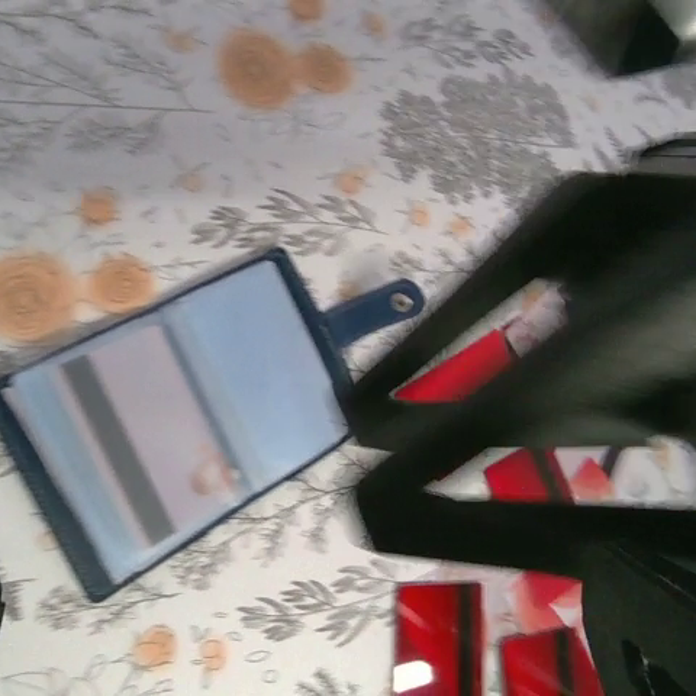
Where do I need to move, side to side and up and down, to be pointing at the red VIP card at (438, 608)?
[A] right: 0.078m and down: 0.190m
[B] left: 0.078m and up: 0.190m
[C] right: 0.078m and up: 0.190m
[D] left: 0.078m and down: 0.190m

A

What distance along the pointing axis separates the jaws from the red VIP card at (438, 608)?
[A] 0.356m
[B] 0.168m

B

